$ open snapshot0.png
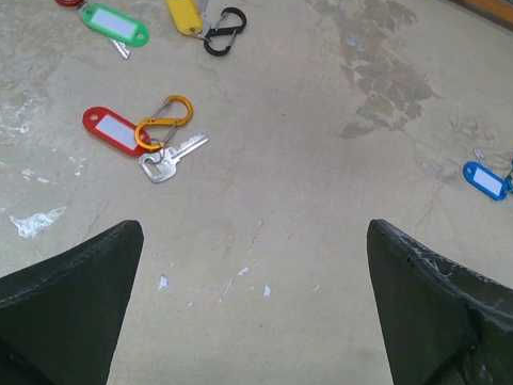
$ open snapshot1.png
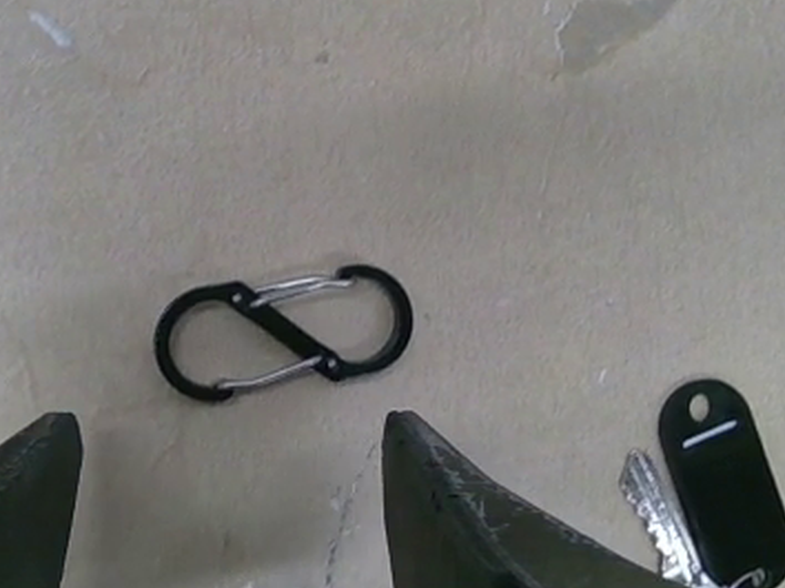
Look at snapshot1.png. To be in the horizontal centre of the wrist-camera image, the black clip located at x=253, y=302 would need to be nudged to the right.
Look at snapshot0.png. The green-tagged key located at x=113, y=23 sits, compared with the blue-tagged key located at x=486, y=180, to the left in the photo.
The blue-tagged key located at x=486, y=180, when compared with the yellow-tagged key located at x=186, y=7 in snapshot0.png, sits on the right.
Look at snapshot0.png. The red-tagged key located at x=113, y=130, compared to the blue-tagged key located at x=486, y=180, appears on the left side in the image.
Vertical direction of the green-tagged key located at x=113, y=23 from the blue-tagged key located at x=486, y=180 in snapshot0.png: up
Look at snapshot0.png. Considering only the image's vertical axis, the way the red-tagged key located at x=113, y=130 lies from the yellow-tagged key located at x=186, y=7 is down.
